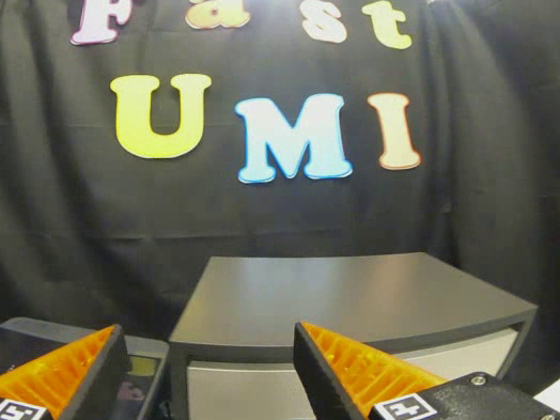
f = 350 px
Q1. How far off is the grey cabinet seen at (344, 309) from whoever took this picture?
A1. 345 mm.

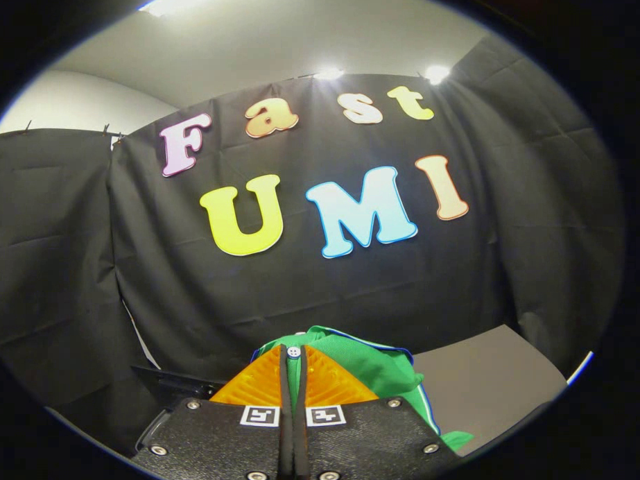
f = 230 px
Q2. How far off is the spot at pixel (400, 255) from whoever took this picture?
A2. 773 mm.

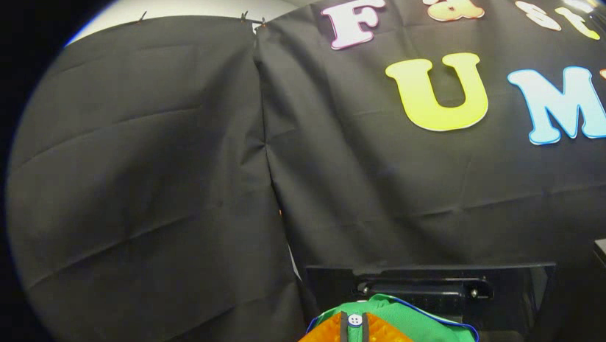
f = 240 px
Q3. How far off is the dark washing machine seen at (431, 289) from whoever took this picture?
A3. 234 mm.

